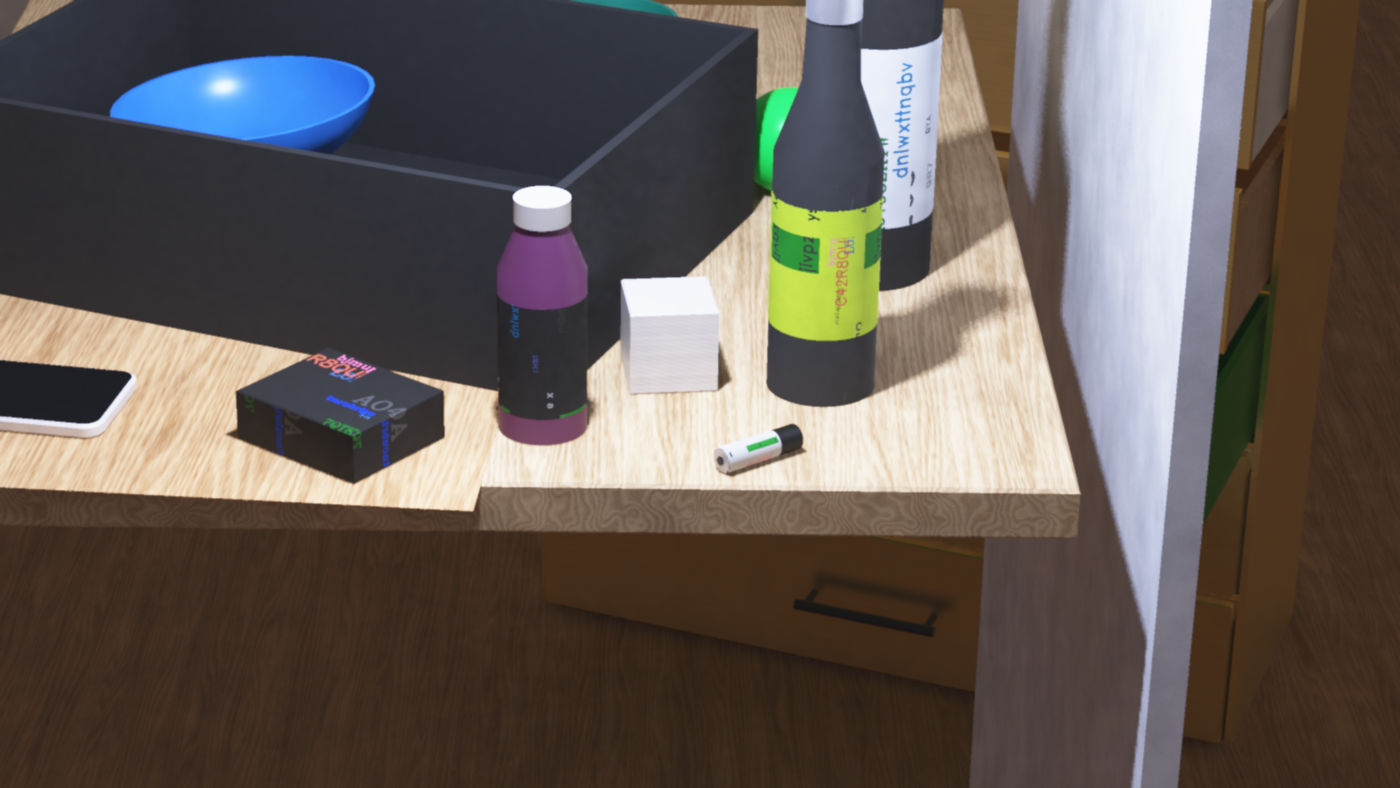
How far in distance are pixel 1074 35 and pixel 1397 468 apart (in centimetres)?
180.8

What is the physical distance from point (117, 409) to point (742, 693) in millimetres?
1602

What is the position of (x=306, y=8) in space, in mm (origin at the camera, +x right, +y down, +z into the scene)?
(-251, -246, 2100)

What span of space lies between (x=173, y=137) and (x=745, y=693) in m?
1.58

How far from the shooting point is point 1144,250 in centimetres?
178.5

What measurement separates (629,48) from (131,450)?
459 mm

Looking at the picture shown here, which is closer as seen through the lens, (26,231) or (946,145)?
(26,231)

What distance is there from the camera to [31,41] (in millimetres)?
1967

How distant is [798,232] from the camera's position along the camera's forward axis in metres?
1.75

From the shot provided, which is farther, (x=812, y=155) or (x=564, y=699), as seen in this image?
(x=564, y=699)

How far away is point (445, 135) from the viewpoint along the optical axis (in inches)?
82.60

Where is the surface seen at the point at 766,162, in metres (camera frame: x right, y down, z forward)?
(0.041, -0.144, 2.038)

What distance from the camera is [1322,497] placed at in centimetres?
371.3

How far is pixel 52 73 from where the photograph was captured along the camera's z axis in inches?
78.54

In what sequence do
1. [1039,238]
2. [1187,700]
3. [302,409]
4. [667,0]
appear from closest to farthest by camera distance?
[302,409]
[1039,238]
[667,0]
[1187,700]

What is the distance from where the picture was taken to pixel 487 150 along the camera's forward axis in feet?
6.86

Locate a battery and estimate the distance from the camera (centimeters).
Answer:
(758, 448), 172.1 centimeters

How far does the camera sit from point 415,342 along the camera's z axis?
5.937ft

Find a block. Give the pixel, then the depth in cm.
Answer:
(669, 335), 178.9 cm
